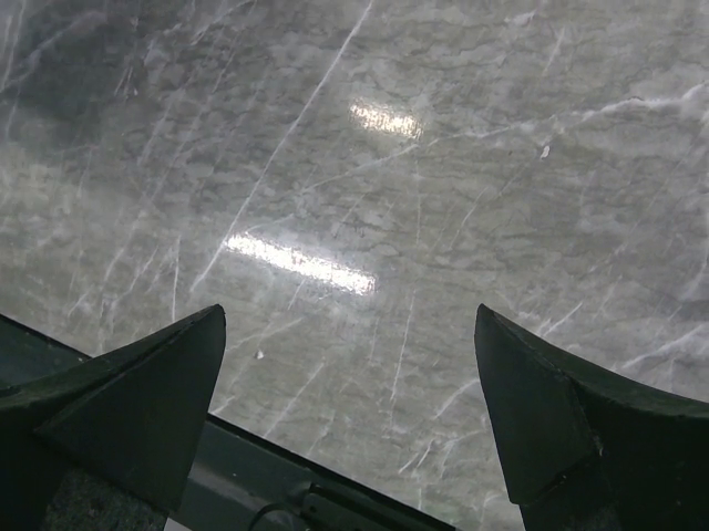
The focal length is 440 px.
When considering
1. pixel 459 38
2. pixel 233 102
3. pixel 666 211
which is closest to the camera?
pixel 666 211

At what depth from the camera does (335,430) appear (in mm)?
349

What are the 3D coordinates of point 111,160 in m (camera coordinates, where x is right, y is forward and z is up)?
(-0.223, 0.383, 0.091)

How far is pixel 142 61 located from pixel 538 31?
30.8 cm

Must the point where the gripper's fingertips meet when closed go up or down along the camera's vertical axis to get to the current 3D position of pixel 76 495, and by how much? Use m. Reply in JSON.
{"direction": "down", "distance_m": 0.022}

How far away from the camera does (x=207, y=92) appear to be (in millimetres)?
343

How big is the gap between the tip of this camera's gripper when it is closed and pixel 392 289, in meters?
0.17

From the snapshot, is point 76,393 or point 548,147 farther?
point 548,147

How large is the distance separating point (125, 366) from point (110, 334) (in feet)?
1.22

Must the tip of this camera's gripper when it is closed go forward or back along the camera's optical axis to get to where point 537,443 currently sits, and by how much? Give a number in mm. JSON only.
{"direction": "back", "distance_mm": 55}

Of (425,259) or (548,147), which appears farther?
(425,259)

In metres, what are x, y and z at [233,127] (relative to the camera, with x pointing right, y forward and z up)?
(-0.102, 0.341, 0.107)

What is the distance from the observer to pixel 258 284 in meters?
0.35

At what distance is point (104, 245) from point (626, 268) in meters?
0.42

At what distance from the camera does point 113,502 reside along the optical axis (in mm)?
85

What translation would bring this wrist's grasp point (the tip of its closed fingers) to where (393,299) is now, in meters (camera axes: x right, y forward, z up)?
(0.028, 0.169, -0.008)

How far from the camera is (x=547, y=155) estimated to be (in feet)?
0.90

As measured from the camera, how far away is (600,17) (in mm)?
256

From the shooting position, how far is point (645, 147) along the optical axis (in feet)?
0.84

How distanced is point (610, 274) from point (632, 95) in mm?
108

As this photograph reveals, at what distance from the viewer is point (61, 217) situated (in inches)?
16.16

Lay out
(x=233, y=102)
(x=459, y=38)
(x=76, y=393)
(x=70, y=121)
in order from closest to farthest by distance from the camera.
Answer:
(x=76, y=393) < (x=459, y=38) < (x=233, y=102) < (x=70, y=121)

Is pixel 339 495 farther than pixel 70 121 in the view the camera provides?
No

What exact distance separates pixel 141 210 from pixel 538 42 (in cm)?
33.6

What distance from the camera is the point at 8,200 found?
0.43 m

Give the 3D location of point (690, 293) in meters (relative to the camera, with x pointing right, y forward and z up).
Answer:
(0.198, 0.260, -0.018)

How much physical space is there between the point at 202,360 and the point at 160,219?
28.5 centimetres
